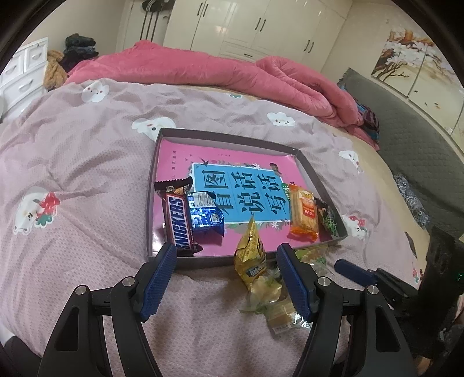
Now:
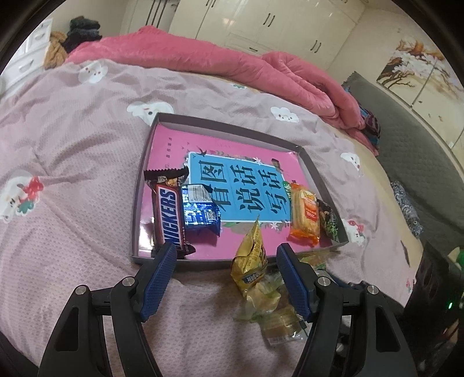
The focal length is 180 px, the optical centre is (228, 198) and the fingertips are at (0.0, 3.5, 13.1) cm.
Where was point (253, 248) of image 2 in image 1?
[250, 241]
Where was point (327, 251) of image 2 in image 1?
[325, 245]
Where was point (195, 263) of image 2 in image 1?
[201, 260]
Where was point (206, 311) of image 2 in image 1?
[214, 304]
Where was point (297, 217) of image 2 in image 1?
[295, 216]
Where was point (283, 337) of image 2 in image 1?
[285, 325]
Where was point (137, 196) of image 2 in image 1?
[149, 205]
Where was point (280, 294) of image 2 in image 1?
[281, 285]
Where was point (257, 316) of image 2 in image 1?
[261, 308]
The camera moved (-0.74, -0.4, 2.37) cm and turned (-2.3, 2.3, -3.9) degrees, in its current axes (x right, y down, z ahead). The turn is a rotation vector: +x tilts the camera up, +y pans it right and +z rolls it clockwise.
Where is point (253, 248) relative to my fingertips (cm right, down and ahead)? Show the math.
Match in image 1: (250, 241)
Lens distortion: small
With the camera's turn undone = (250, 241) rotated by (2.3, -2.3, 3.9) degrees = (240, 234)
Disparity in y = 234 - 248 = -14 px
Pixels from centre = 234 - 198 = 36 px
Depth = (focal length * move down - pixels from centre * move ahead) / disparity = (180 * (-0.4) - 36 * 2.37) / (-14) = (-72 - 85.32) / (-14) = -157.32 / (-14) = 11.2 cm
Right of the camera = (x - centre x) * depth / focal length = (253 - 228) * 11.2 / 180 = 1.6 cm
Down from the camera = (y - centre y) * depth / focal length = (248 - 198) * 11.2 / 180 = 3.1 cm
From the fingertips = (right, down, depth) - fingertips = (1.6, 3.1, 11.2) - (0.0, 3.5, 13.1) = (1.6, -0.4, -1.9) cm
If I closed now, would that point be between the fingertips? yes
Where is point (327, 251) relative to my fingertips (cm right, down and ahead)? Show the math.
Match in image 1: (325, 245)
Lens distortion: too large to triangulate
Depth by eye ≈ 20.3 cm
Right of the camera ≈ 13.0 cm
Down from the camera ≈ 7.0 cm
From the fingertips = (right, down, depth) - fingertips = (13.0, 7.0, 20.3) - (0.0, 3.5, 13.1) = (13.0, 3.5, 7.2) cm
If I closed now, would that point be between the fingertips? no
